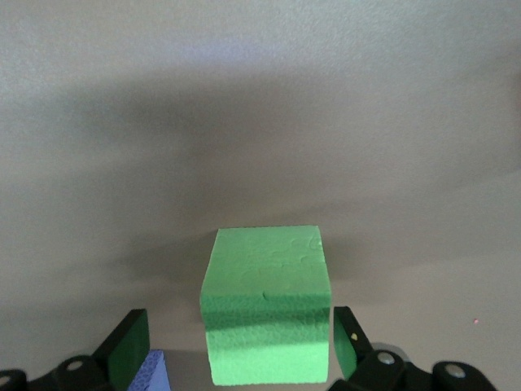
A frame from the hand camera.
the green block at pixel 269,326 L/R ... right
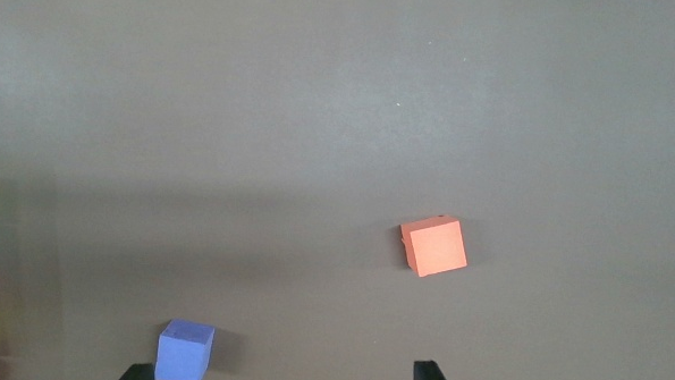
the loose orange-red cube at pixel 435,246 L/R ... right
